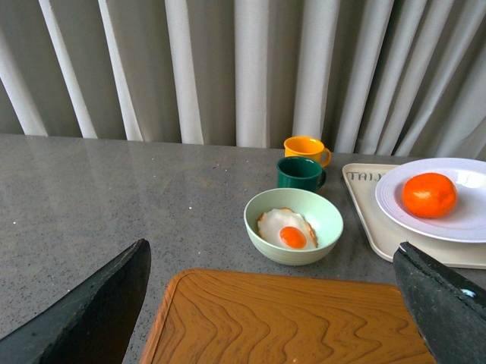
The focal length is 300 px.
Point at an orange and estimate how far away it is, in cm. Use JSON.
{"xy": [429, 193], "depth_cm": 45.3}
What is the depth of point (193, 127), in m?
0.681
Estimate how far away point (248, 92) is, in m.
0.619
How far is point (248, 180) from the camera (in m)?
0.581
